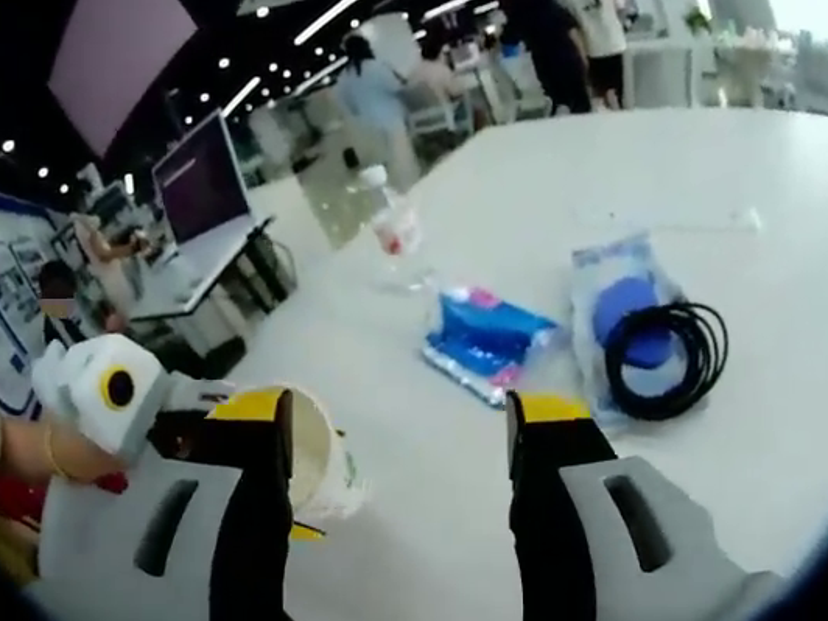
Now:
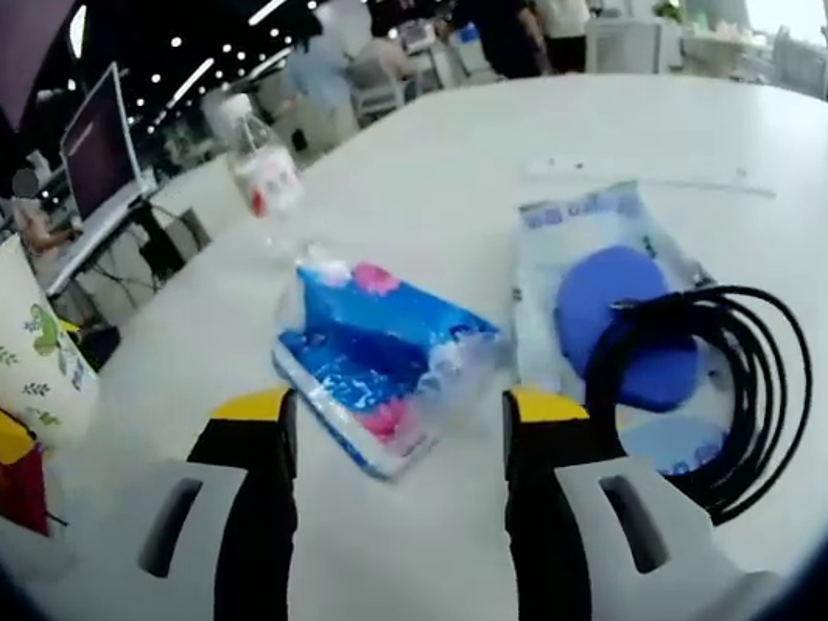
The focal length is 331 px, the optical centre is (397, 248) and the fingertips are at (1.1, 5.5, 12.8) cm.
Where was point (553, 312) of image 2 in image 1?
[592, 317]
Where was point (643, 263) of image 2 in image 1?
[646, 288]
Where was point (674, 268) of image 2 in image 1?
[664, 290]
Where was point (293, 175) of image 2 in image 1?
[416, 226]
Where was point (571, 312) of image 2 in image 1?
[601, 317]
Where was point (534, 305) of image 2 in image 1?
[581, 314]
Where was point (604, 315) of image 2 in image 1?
[619, 318]
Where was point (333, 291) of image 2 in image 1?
[461, 307]
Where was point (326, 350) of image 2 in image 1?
[459, 343]
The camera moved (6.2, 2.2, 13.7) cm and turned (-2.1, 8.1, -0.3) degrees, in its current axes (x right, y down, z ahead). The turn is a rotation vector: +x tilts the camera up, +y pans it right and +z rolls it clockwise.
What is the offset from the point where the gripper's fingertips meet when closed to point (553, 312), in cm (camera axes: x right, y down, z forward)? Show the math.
Match in image 1: (592, 317)
Lens distortion: too large to triangulate
Estimated depth ≈ 16.3 cm
Right of the camera ≈ 8.5 cm
Down from the camera ≈ 3.5 cm
Offset = (right, down, depth) - fingertips = (8.5, 3.5, 16.3) - (1.1, 5.5, 12.8) = (7.4, -2.0, 3.5) cm
Would the fingertips close on that exact spot? no
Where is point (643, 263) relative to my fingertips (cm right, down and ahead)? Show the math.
Match in image 1: (646, 288)
Lens distortion: too large to triangulate
Estimated depth ≈ 15.7 cm
Right of the camera ≈ 14.7 cm
Down from the camera ≈ 0.9 cm
Offset = (right, down, depth) - fingertips = (14.7, 0.9, 15.7) - (1.1, 5.5, 12.8) = (13.6, -4.6, 2.9) cm
Would the fingertips close on that exact spot? no
